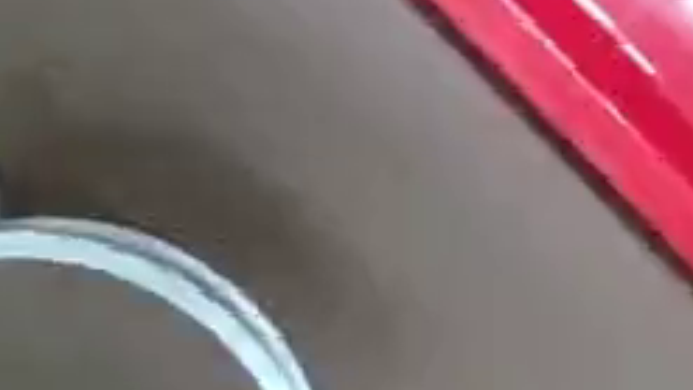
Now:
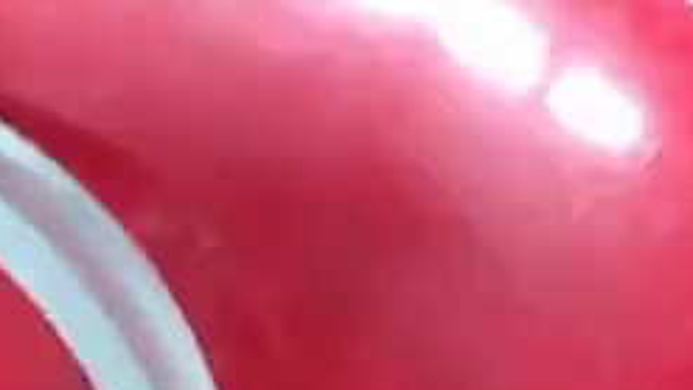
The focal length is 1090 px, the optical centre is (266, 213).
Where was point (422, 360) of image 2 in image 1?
out of view
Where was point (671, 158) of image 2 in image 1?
out of view
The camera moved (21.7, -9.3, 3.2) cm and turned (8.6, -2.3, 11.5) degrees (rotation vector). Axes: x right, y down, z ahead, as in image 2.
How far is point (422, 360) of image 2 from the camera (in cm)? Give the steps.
Match in image 1: out of view, so can't triangulate
Depth ~ 23.7 cm
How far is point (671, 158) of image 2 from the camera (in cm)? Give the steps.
Match in image 1: out of view, so can't triangulate
Depth ~ 22.8 cm
